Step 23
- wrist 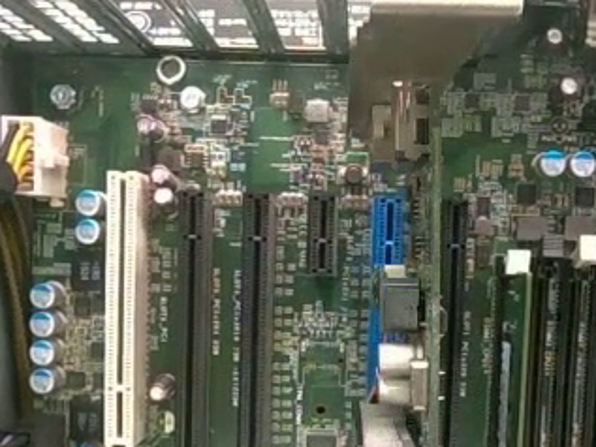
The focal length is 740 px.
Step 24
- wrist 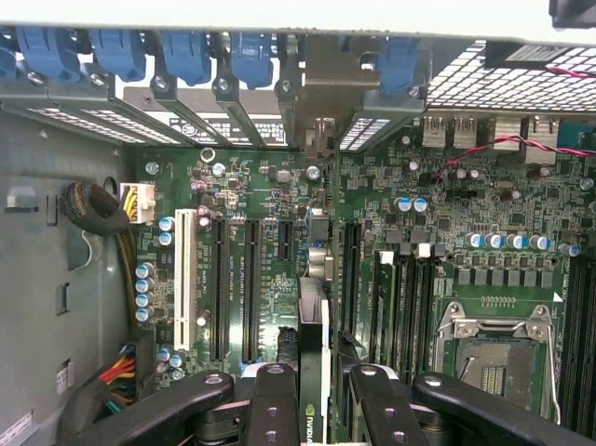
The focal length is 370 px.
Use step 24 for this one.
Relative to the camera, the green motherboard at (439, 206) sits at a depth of 23 cm.
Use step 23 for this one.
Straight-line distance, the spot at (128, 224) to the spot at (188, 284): 3 cm.
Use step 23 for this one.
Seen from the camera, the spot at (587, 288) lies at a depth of 23 cm.
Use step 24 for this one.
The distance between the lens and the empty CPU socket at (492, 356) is 23 cm.
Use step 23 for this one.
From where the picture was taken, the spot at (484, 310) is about 23 cm away.
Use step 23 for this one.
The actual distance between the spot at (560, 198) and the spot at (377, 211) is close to 6 cm.
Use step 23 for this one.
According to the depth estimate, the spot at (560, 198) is 23 cm from the camera.
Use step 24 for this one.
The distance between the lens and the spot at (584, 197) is 23 cm.
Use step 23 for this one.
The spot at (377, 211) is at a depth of 23 cm.
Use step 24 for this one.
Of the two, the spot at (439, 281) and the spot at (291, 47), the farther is the spot at (439, 281).
